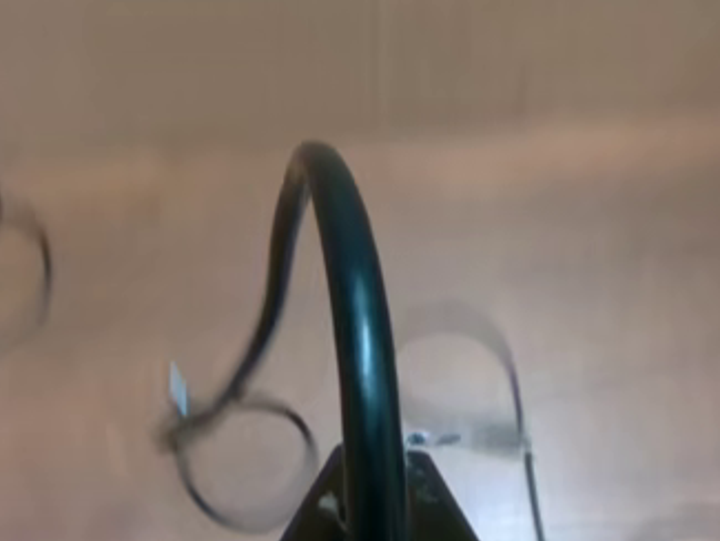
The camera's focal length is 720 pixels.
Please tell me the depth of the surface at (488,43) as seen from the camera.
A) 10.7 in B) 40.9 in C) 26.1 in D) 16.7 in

C

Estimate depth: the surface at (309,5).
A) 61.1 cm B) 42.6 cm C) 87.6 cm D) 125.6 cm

A

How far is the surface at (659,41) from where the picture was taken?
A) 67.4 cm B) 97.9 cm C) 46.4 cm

A

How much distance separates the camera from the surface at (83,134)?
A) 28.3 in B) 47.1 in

A

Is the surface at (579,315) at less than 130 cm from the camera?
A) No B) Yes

B

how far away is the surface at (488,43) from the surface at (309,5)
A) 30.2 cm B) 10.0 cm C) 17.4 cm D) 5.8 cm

C

